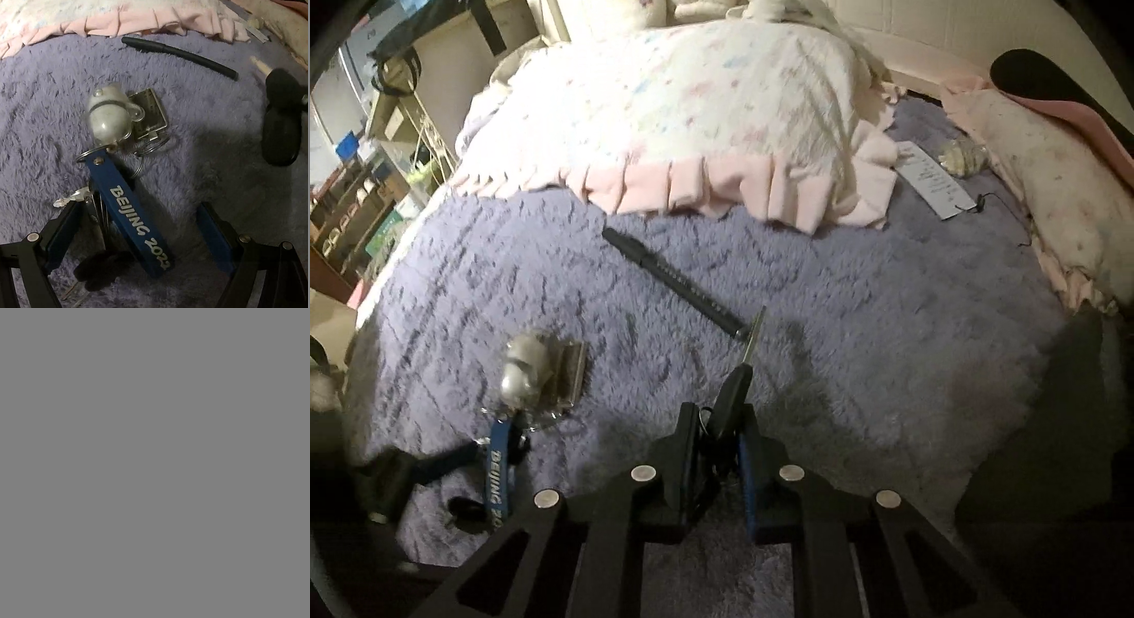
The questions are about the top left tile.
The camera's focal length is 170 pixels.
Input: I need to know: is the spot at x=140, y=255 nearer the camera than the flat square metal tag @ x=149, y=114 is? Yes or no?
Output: Yes.
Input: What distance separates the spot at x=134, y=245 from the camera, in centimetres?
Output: 8.2 cm.
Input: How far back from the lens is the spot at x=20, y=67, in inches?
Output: 6.4 in.
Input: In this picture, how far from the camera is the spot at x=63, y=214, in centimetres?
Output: 8.3 cm.
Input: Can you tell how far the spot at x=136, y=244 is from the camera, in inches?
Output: 3.2 in.
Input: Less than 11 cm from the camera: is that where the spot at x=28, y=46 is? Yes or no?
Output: No.
